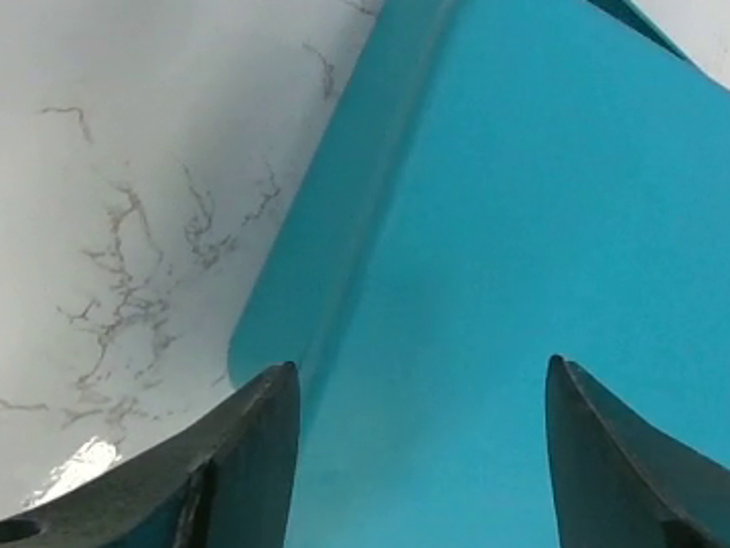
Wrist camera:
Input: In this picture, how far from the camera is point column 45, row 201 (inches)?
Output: about 9.6 in
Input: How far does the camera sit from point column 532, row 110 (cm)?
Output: about 20.9 cm
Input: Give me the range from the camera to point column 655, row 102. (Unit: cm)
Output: about 22.3 cm
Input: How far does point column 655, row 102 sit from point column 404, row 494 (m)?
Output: about 0.131 m
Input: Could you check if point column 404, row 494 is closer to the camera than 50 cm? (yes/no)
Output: yes
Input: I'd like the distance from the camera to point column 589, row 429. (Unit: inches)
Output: about 4.2 in
